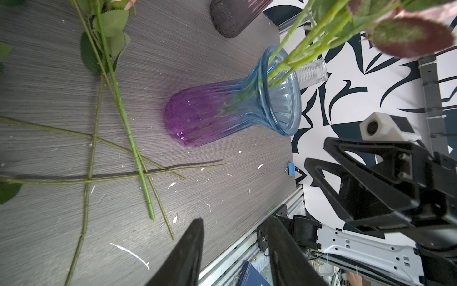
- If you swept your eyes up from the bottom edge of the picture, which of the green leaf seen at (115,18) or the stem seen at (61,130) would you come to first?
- The stem
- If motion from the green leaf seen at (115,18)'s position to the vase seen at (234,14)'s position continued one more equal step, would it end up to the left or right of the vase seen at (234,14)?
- Right
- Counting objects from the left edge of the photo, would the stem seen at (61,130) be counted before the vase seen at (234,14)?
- Yes
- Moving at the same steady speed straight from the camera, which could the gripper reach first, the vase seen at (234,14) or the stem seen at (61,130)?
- The stem
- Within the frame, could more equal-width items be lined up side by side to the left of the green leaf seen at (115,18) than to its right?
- No
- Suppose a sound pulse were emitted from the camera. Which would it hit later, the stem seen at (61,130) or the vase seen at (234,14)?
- The vase
